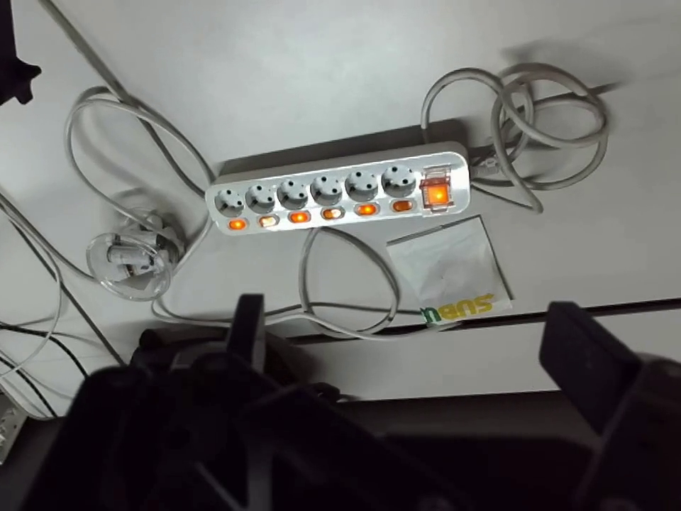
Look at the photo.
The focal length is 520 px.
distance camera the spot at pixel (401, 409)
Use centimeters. 89.5 centimeters
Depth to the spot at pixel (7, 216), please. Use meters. 0.732 meters
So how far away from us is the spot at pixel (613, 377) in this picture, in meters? 0.131 meters
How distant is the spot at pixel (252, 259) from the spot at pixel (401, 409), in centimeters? 37.7 centimeters
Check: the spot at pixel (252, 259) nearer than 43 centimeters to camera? no
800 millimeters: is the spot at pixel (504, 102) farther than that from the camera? no
